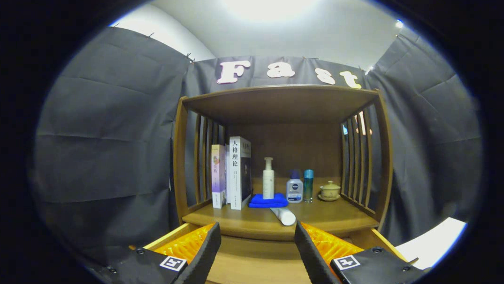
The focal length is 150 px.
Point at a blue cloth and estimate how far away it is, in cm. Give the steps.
Pixel: (261, 203)
Opposite edges: (250, 201), (286, 199)
Size in the image = sqrt((286 - 250)^2 + (201 - 199)^2) = 36 px
Real size ≈ 12.4 cm
Depth = focal length * real size / size in the image = 150 * 12.4 / 36 = 51.7 cm
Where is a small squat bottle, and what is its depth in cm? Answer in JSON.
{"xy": [294, 187], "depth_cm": 53.9}
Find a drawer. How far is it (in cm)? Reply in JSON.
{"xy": [257, 274], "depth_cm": 26.6}
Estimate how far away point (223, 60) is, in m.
1.166
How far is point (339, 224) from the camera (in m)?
0.327
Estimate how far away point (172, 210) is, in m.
0.832
